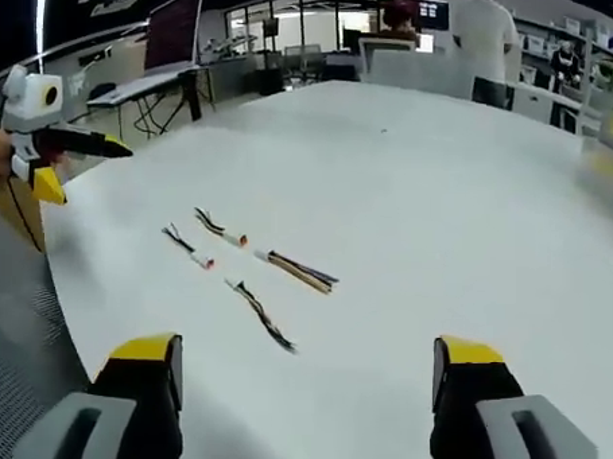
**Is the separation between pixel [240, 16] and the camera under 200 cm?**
no

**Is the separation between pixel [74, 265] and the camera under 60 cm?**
yes

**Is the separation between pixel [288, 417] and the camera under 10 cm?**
no

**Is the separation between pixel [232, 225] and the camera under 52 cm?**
yes

